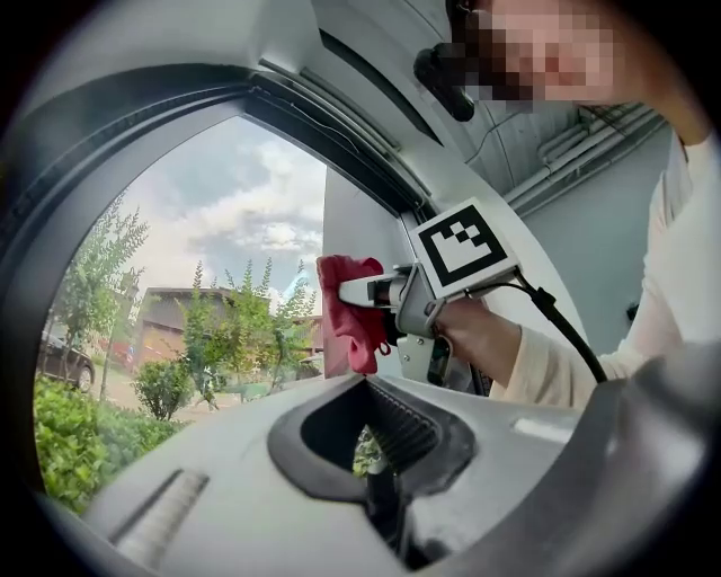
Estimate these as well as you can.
What's nearer the camera in this picture, the point at (441, 222) or the point at (496, 184)? -> the point at (441, 222)
Tell me the distance between the camera and the point at (450, 149). Use cm. -> 104.2cm
Looking at this photo, what's the depth of the point at (437, 356)? Use cm. -> 13.7cm
So how far away from us is the point at (281, 320) in this picture? Use cm. -> 204.6cm
Please determine how far apart the point at (341, 169) and the point at (441, 222) are. Use cm. -> 50.9cm
Between the point at (281, 320) and the point at (371, 355), what's the distance? Use cm. -> 216.3cm
